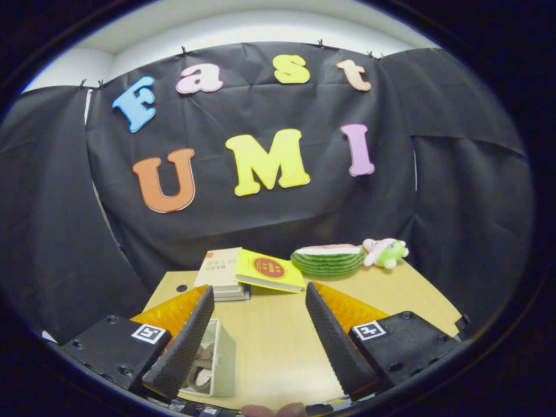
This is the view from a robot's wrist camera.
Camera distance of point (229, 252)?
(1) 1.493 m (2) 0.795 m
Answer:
2
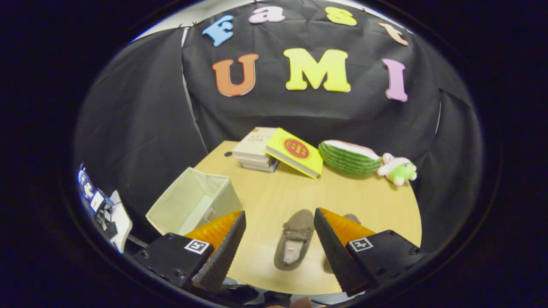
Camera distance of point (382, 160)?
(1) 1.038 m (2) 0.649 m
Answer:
2
